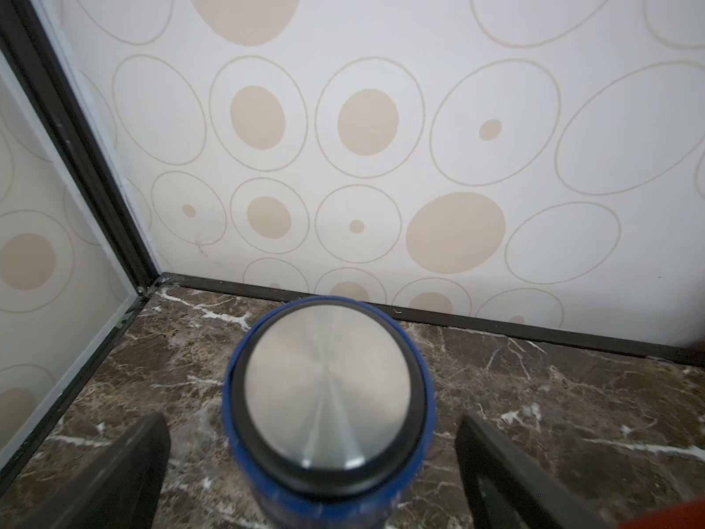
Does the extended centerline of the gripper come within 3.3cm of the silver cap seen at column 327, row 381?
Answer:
Yes
